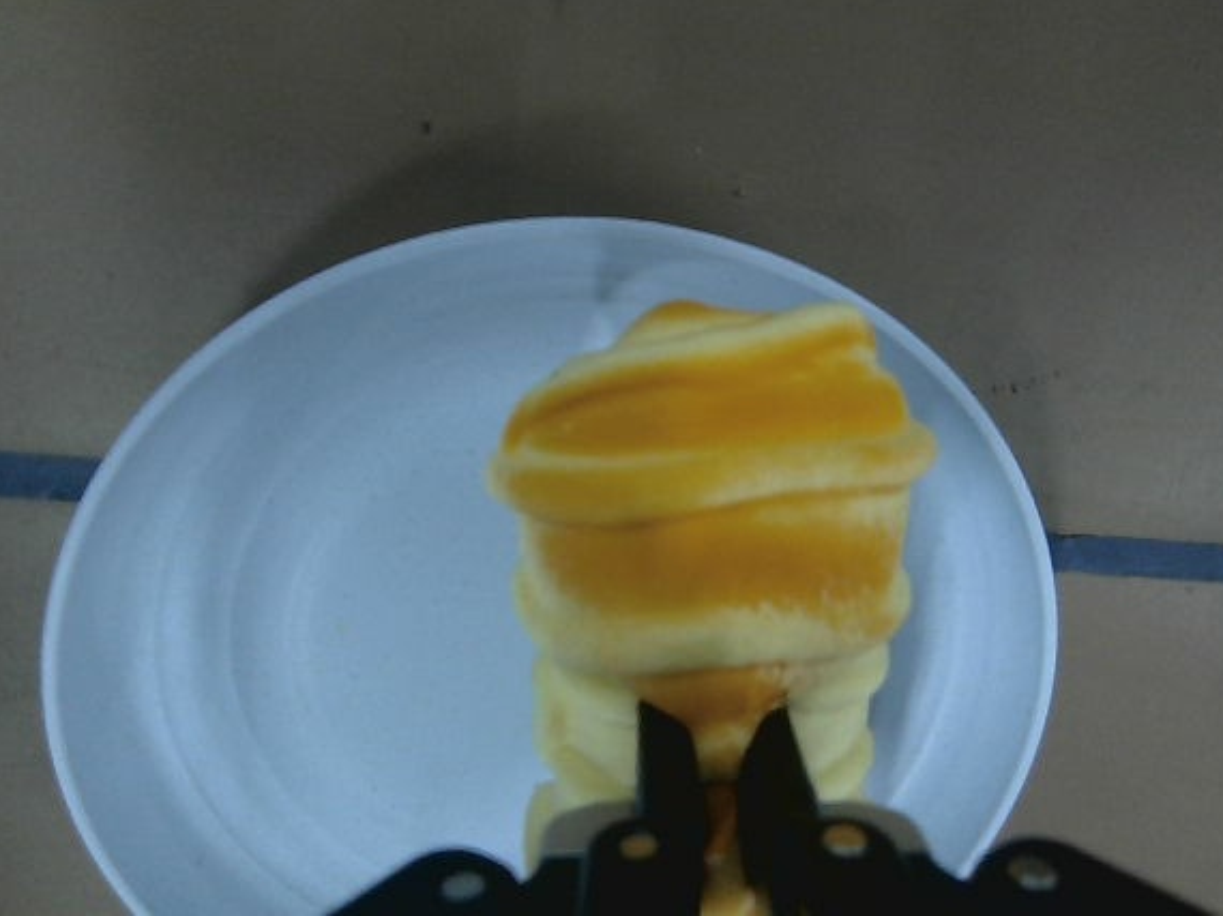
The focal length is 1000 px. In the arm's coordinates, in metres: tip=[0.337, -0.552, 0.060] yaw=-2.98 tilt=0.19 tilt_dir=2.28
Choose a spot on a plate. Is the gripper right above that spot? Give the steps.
Plate: at (288, 648)
Where the gripper would land: (662, 581)
Offset right in the image ≈ -0.081 m
Offset up in the image ≈ -0.008 m
Image right, in the arm's axes = (cos(yaw), sin(yaw)) = (cos(-2.98), sin(-2.98)) = (-0.987, -0.161)
Image up, in the arm's axes = (-sin(yaw), cos(yaw)) = (0.161, -0.987)
Move = offset right × image right + offset up × image up = -0.081 × (-0.987, -0.161) + (-0.008) × (0.161, -0.987) = (0.079, 0.021) m
Target = tip + move = (0.337, -0.552) + (0.079, 0.021) = (0.416, -0.531) m
Distance to move = √(0.079² + 0.021²) = 0.082 m
Lined up (within 0.02 m)? 0.082 ≥ 0.02, so no
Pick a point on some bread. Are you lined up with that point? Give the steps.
Bread: at (709, 475)
Where the gripper would land: (662, 581)
Offset right in the image ≈ -0.003 m
Offset up in the image ≈ 0.052 m
Image right, in the arm's axes = (cos(yaw), sin(yaw)) = (cos(-2.98), sin(-2.98)) = (-0.987, -0.161)
Image up, in the arm's axes = (-sin(yaw), cos(yaw)) = (0.161, -0.987)
Move = offset right × image right + offset up × image up = -0.003 × (-0.987, -0.161) + 0.052 × (0.161, -0.987) = (0.011, -0.051) m
Target = tip + move = (0.337, -0.552) + (0.011, -0.051) = (0.348, -0.603) m
Distance to move = √(0.011² + (-0.051)²) = 0.052 m
Lined up (within 0.02 m)? 0.052 ≥ 0.02, so no
